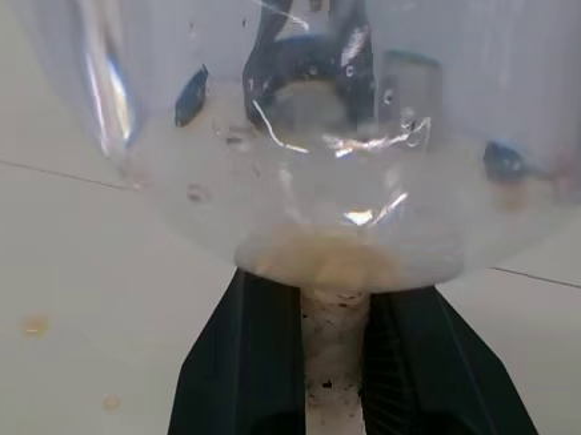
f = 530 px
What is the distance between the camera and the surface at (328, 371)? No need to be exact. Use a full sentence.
In camera coordinates, the surface at (328, 371) has a depth of 3 in.

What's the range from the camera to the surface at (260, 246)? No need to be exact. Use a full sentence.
In this image, the depth of the surface at (260, 246) is roughly 3 in.

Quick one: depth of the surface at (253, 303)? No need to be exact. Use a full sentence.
As far as I can tell, the surface at (253, 303) is 3 in from the camera.

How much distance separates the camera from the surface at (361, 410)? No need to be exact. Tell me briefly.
The depth of the surface at (361, 410) is 3 in.

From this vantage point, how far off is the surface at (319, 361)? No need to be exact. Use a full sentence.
From where the picture was taken, the surface at (319, 361) is about 3 in away.

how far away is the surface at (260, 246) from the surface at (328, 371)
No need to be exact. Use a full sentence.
The distance from the surface at (328, 371) to the surface at (260, 246) is 1 in.

